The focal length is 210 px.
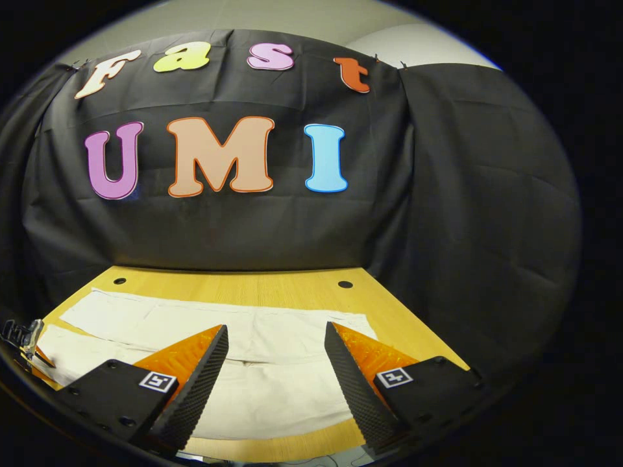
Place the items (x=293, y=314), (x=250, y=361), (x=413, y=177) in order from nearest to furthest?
(x=250, y=361)
(x=293, y=314)
(x=413, y=177)

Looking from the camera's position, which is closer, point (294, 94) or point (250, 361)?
point (250, 361)

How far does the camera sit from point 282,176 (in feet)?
1.823

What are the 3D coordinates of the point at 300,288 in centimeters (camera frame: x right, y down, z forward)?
(-2.8, 18.9, 60.5)

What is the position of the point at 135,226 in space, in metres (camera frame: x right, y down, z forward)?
(-0.527, -0.031, 0.463)

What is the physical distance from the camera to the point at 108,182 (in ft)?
1.255

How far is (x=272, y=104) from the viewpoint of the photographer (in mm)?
482

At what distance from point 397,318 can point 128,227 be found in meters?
0.848

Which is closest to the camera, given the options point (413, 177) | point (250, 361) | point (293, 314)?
point (250, 361)

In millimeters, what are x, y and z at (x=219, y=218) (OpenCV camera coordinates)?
(-255, -50, 540)

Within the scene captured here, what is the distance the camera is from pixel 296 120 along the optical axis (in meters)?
0.518

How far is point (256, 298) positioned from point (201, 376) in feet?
1.602

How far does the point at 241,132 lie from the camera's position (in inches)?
18.74

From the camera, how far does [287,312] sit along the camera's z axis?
489mm

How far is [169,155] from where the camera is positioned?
17.12 inches

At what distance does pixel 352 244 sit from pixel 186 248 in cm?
53.7

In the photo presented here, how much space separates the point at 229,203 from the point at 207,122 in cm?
27.3

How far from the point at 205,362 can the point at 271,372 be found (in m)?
0.300

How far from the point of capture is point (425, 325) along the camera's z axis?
45.7 centimetres

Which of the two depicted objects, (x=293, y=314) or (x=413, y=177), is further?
(x=413, y=177)

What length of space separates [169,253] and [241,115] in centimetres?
51.7

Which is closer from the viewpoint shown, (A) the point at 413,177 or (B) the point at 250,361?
(B) the point at 250,361

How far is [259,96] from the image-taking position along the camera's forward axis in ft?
1.521
